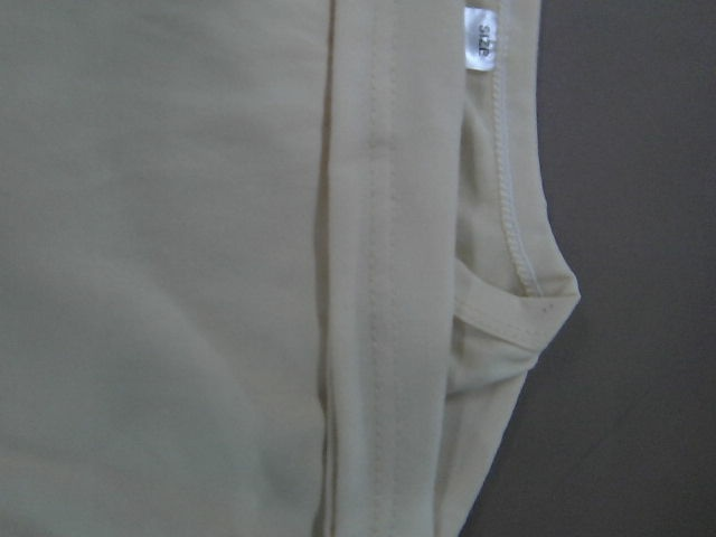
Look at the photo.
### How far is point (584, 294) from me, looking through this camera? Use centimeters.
18.5 cm

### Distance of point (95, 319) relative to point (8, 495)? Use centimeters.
4.7 cm

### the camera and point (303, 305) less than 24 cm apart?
yes

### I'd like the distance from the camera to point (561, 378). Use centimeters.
18.3 cm

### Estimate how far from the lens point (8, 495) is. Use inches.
5.0 in

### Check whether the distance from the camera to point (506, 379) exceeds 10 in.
no

